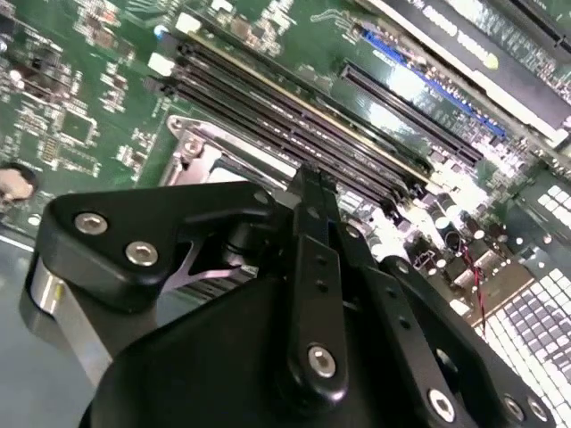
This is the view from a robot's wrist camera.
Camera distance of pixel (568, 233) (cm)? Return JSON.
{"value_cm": 17.3}
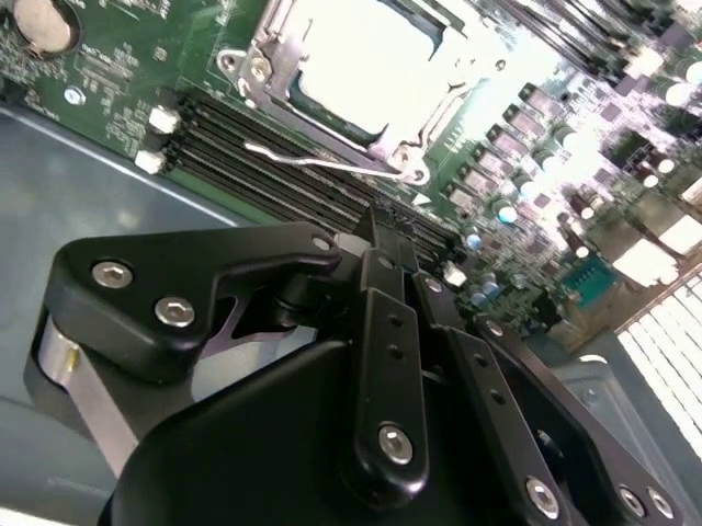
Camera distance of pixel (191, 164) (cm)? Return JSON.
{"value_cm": 19.7}
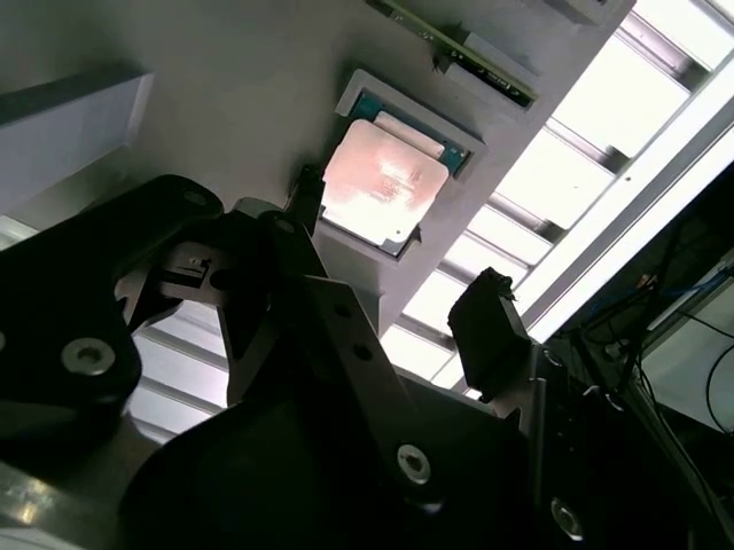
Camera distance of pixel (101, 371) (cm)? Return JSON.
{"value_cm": 6.0}
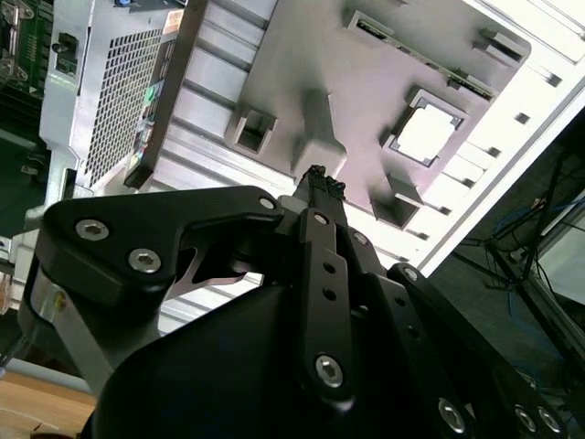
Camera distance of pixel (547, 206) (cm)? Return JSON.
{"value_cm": 116.2}
